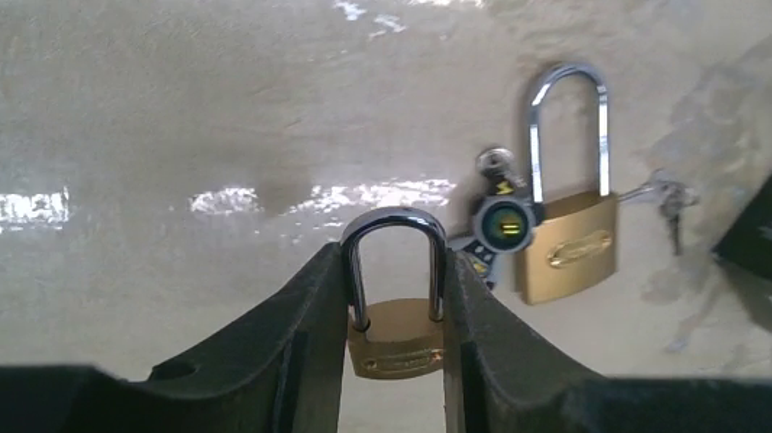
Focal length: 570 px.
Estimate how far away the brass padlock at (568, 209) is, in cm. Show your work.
True size ≈ 11.2 cm
Edge pixels: (567, 294), (572, 63)
Size in pixels = √((572 - 567)² + (294 - 63)²) = 231 px
Distance from the camera = focal length × true size / size in pixels = 570 × 11.2 / 231 = 27.6 cm
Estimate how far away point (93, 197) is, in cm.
18.9
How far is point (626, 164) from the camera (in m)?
0.298
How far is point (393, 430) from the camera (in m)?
0.273
